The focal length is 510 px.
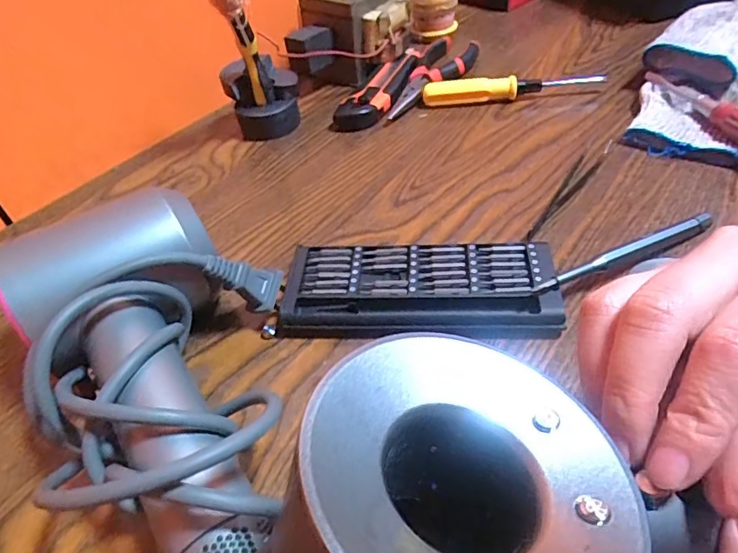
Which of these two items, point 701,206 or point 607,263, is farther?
point 701,206

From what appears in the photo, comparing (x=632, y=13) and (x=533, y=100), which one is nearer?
(x=533, y=100)

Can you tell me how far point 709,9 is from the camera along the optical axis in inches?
17.67

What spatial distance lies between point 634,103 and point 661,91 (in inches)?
0.85

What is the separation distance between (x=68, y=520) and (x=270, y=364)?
0.113 metres

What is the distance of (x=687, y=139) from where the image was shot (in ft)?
1.263

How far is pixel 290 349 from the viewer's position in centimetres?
28.9

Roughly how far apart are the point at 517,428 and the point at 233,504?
0.332 feet

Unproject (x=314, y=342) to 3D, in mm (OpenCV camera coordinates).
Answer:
(-31, 37, 292)

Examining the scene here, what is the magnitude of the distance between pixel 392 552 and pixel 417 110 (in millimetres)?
429

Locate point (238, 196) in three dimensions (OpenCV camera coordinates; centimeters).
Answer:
(-10.3, -6.2, 40.2)

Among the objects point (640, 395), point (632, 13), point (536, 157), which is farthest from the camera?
point (632, 13)

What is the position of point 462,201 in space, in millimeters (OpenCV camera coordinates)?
(68, -54, 371)

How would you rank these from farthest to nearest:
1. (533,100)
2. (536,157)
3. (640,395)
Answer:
(533,100)
(536,157)
(640,395)

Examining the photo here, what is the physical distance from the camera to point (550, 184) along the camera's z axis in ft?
1.236

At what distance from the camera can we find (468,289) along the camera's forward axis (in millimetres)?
292

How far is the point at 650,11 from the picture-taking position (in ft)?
1.893

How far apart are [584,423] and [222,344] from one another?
0.216 m

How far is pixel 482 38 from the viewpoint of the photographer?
58.4cm

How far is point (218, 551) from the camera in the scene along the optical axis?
0.579 ft

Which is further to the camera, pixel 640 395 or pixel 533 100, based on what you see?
pixel 533 100

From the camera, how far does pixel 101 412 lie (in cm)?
19.7

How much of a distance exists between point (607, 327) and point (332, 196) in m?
0.267
